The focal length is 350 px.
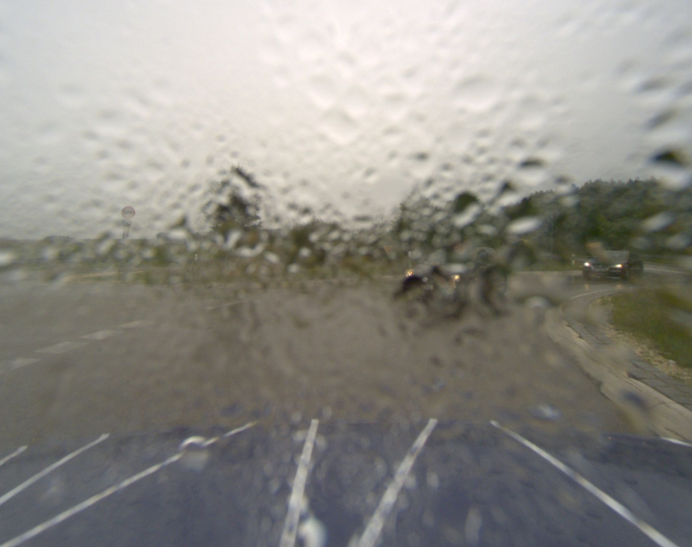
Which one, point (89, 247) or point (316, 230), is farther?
point (89, 247)

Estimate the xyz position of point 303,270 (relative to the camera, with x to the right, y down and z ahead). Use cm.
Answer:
(-232, -20, 1836)

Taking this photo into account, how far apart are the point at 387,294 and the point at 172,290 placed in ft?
25.7

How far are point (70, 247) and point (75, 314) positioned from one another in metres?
23.5

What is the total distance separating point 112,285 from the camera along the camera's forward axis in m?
13.8

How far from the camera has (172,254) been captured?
30.8 m

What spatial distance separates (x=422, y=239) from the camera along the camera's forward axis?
2426cm

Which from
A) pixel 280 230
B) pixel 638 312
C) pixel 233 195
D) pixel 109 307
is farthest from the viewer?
pixel 280 230

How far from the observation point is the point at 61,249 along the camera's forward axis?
25825mm

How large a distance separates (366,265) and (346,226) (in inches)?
467

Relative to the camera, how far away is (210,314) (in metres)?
8.11

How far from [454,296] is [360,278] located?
20.1 feet

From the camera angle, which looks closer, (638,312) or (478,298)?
(638,312)

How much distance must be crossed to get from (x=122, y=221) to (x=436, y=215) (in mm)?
18581

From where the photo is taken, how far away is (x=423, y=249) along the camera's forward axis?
25727 millimetres

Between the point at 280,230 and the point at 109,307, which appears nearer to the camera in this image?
the point at 109,307

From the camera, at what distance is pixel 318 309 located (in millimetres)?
8916

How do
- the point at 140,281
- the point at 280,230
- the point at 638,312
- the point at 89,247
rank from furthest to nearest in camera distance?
the point at 89,247 > the point at 280,230 > the point at 140,281 > the point at 638,312

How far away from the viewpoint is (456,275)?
9612 mm

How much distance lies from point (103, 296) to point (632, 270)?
23352 millimetres

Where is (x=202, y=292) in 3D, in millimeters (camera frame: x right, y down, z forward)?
(-5266, 666, 12399)

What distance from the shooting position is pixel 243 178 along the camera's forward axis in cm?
1929

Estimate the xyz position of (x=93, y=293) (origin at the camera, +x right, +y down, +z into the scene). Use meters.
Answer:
(-8.62, 0.69, 11.27)
